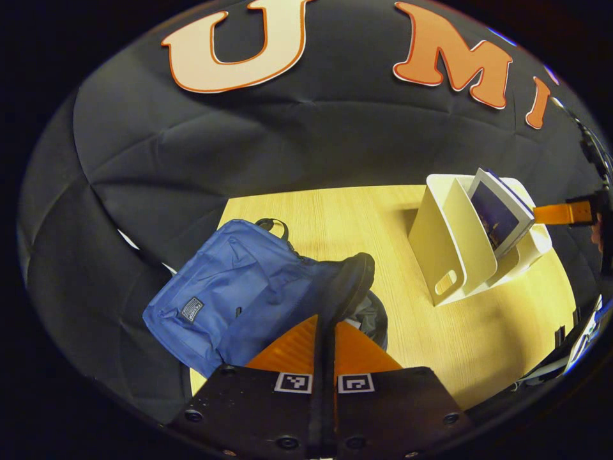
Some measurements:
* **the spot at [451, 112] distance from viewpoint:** 0.33m.
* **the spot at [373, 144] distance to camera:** 0.46m.
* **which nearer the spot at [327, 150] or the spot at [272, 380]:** The spot at [272, 380].
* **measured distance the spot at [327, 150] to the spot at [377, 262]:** 0.34m.
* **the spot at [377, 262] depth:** 0.45m.
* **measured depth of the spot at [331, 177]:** 0.57m.
